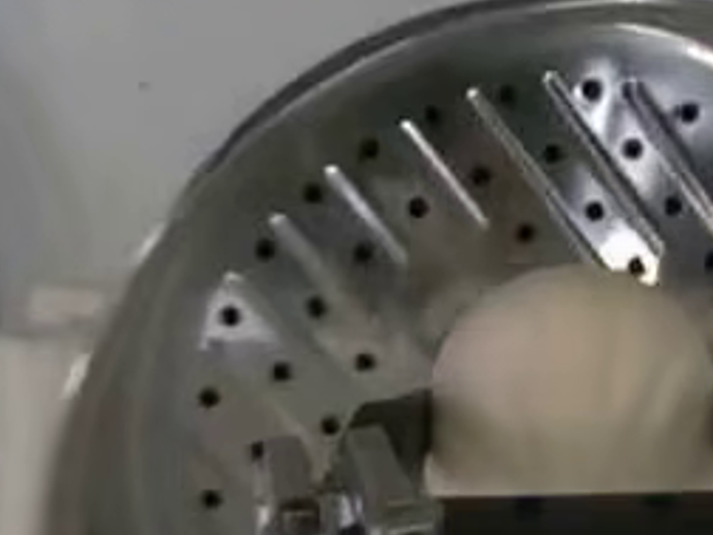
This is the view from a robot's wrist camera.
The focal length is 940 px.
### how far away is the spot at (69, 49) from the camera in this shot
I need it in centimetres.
around 43.3 cm

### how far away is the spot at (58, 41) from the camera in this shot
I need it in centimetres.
around 43.2 cm

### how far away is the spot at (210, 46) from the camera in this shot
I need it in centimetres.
around 43.3 cm

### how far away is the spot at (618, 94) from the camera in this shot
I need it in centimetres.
around 28.1 cm

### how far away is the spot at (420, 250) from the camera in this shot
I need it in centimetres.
around 30.5 cm

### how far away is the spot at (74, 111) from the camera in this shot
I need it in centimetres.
around 44.0 cm

